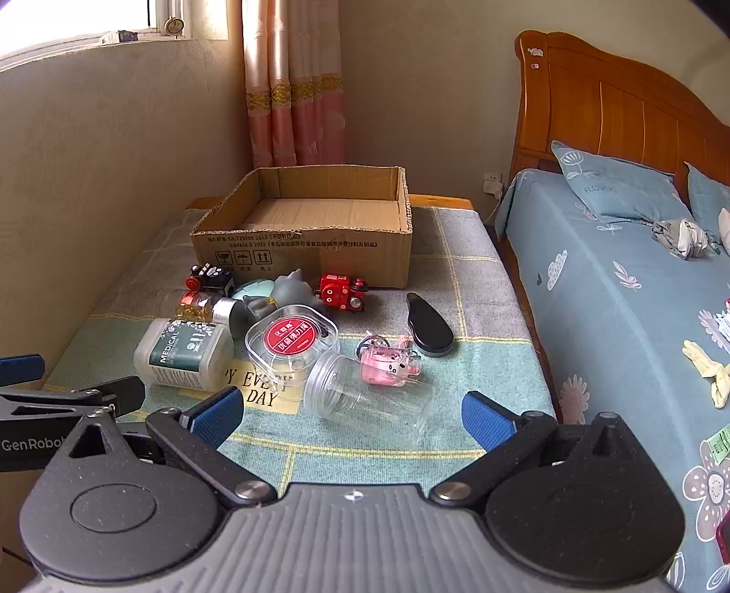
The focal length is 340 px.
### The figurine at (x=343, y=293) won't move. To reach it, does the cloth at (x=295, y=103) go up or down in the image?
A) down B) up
A

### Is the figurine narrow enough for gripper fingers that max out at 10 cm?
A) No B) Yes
B

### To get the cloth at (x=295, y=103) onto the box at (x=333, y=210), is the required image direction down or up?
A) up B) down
B

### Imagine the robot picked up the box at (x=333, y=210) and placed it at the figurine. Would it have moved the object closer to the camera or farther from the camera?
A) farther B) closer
B

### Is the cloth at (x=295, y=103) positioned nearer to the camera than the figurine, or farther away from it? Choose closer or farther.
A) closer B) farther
B

